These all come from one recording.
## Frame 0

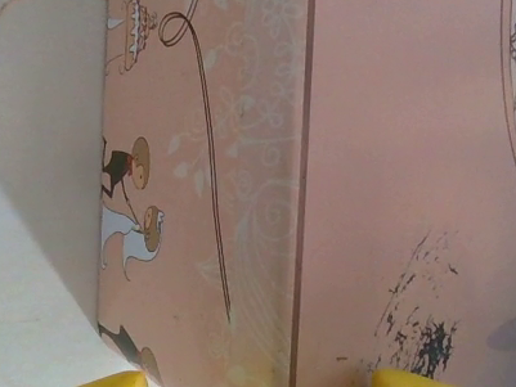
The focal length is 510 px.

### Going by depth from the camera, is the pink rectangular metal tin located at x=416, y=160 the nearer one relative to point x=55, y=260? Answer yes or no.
yes

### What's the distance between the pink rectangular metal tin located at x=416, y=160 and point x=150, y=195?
about 6.1 centimetres

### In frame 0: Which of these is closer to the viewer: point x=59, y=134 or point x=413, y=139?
point x=413, y=139

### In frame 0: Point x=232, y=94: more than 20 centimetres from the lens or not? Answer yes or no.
no

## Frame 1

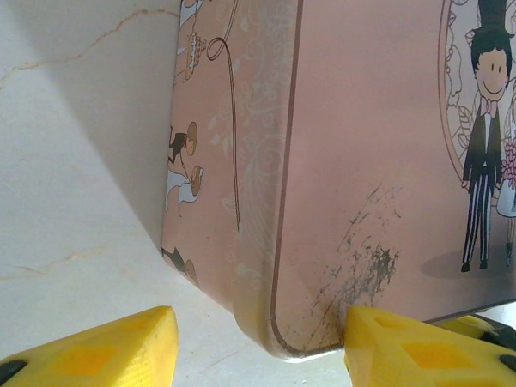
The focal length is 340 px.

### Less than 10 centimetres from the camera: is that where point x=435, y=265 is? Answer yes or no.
no

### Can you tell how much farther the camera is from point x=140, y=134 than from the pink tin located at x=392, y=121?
about 3.5 centimetres

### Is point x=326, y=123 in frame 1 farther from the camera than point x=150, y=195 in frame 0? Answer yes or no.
no

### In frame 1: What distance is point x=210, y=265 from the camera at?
about 11.4 centimetres

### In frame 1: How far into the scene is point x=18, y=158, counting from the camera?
about 11.9 centimetres

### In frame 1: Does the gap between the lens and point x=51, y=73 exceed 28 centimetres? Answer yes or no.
no

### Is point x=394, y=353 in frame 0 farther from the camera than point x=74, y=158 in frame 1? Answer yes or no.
no

